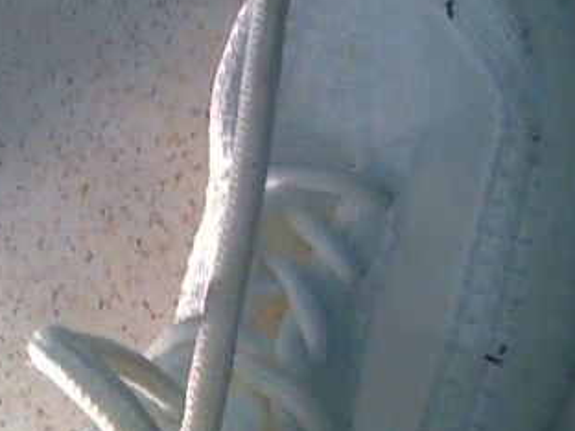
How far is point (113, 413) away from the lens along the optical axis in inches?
3.05

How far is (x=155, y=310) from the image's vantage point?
21.5 centimetres

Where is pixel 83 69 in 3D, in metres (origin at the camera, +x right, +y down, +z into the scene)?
(-0.075, -0.054, 0.261)

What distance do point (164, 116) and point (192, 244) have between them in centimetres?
4.7

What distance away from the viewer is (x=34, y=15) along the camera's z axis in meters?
0.283

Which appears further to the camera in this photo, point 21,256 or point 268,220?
point 21,256

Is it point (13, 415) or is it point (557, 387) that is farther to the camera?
point (13, 415)

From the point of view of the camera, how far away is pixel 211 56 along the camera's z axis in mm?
236

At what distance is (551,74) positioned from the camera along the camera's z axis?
0.163 meters

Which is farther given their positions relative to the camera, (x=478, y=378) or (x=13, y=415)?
(x=13, y=415)

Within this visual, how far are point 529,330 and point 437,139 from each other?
0.142 ft

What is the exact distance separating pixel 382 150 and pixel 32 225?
0.467 ft

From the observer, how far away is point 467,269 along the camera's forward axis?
0.493 ft

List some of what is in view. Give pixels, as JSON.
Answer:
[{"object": "lace", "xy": [244, 177]}]

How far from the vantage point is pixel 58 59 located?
0.880 feet

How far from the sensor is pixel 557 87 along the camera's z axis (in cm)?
16.3

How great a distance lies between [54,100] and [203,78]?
0.066m

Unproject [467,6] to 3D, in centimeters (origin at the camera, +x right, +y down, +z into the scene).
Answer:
(3.9, -4.6, 16.8)
